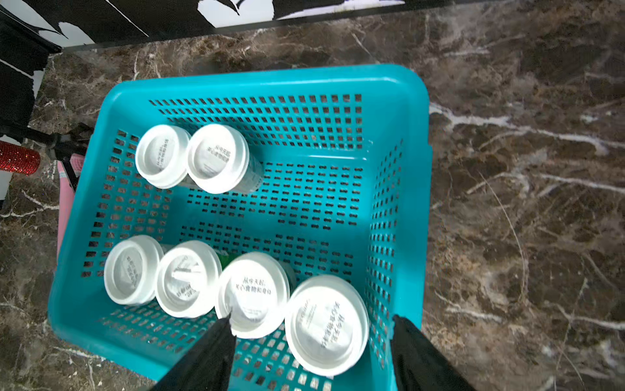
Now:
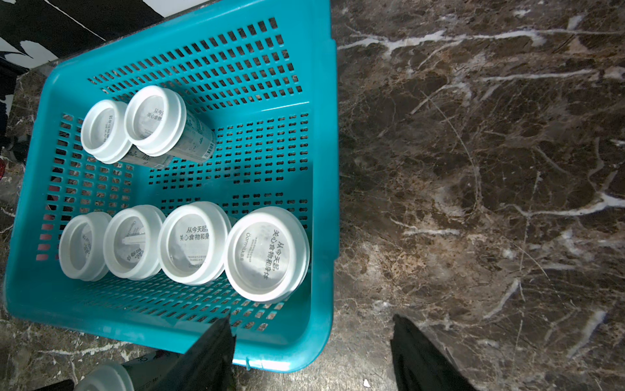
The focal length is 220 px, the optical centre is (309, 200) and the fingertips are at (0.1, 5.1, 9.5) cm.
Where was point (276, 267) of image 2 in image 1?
[335, 340]
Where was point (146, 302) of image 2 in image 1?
[187, 341]
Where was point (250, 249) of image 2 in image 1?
[310, 315]
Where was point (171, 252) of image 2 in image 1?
[226, 300]
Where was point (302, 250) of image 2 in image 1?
[364, 329]
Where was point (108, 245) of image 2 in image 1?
[159, 278]
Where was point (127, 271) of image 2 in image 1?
[177, 308]
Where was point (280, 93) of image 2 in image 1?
[339, 146]
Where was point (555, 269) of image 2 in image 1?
[590, 375]
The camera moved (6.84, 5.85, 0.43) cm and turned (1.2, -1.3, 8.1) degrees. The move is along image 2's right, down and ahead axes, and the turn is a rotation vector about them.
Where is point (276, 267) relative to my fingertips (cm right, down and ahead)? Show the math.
Same point in image 1: (335, 340)
Lens distortion: small
With the camera's turn undone = (335, 340) rotated by (-1.2, 1.3, -8.1) degrees = (361, 342)
Disparity in x = 361 - 276 = 85 px
Pixels from centre = 361 - 309 = 52 px
Depth = (focal length * move right - pixels from centre * move ahead) / disparity = (220 * 6.84 - 52 * 0.43) / 85 = (1504.8 - 22.36) / 85 = 1482.44 / 85 = 17.4 cm
Right of the camera ~ -2.6 cm
Down from the camera ~ 5.0 cm
From the fingertips = (right, down, depth) - fingertips = (-2.6, 5.0, 17.4) - (0.1, 5.1, 9.5) = (-2.7, -0.1, 7.9) cm
Between the fingers? no
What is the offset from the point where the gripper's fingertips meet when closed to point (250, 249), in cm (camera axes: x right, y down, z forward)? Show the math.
Same point in image 1: (310, 315)
Lens distortion: small
With the camera's turn undone = (310, 315) rotated by (-1.2, 1.3, -8.1) degrees = (332, 319)
Disparity in x = 332 - 250 = 82 px
Pixels from centre = 332 - 309 = 23 px
Depth = (focal length * move right - pixels from centre * move ahead) / disparity = (220 * 6.84 - 23 * 0.43) / 82 = (1504.8 - 9.89) / 82 = 1494.91 / 82 = 18.2 cm
Right of the camera ~ -4.8 cm
Down from the camera ~ 3.8 cm
From the fingertips = (right, down, depth) - fingertips = (-4.8, 3.8, 18.2) - (0.1, 5.1, 9.5) = (-4.9, -1.3, 8.7) cm
Between the fingers? no
